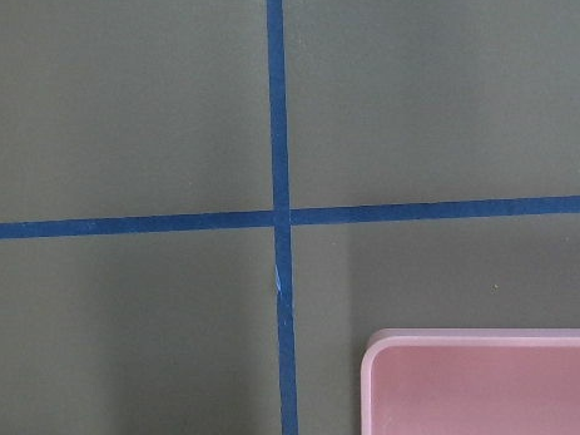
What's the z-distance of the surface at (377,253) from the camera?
0.353 meters from the camera.

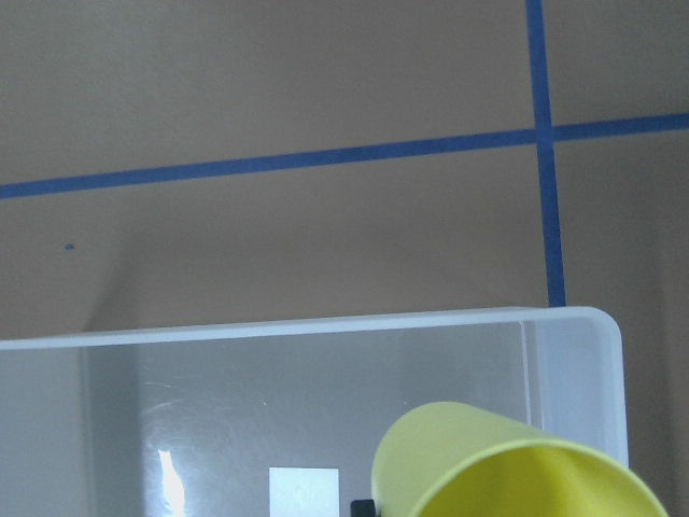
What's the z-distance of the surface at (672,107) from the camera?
0.260 meters from the camera.

